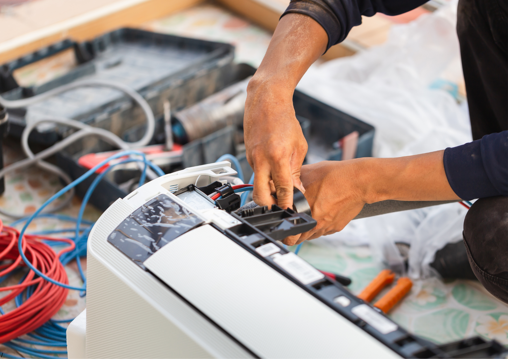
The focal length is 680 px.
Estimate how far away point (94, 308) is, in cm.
73.3
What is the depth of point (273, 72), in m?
0.856
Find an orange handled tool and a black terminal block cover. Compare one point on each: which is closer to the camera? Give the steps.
Orange handled tool: at (377, 285), depth ≈ 107.8 cm
Black terminal block cover: at (277, 221), depth ≈ 74.1 cm
Depths: 74.1 < 107.8
Closer: black terminal block cover
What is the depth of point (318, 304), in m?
0.660
